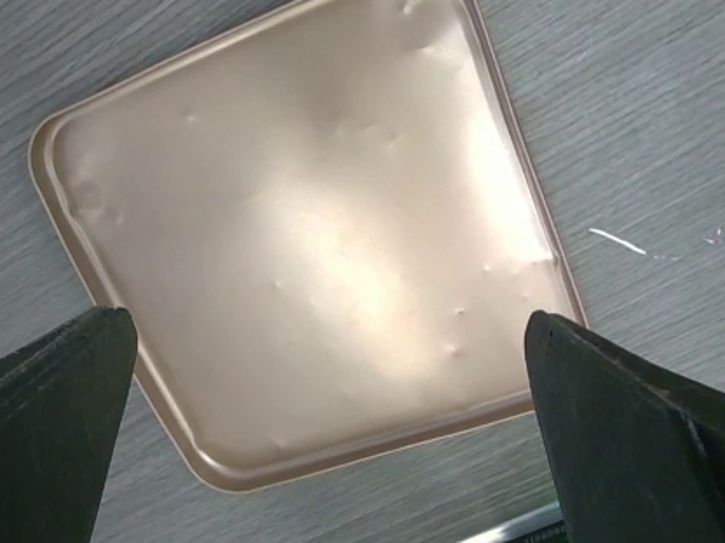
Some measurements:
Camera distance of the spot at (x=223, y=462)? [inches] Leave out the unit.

12.7

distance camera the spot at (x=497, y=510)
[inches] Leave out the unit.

12.6

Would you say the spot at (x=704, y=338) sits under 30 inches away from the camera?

Yes.

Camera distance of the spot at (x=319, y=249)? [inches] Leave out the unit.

11.0

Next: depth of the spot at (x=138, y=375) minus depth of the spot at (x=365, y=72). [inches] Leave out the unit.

2.0

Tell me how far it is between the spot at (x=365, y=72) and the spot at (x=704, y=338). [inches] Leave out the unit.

6.8

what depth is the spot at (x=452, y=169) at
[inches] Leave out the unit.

10.4

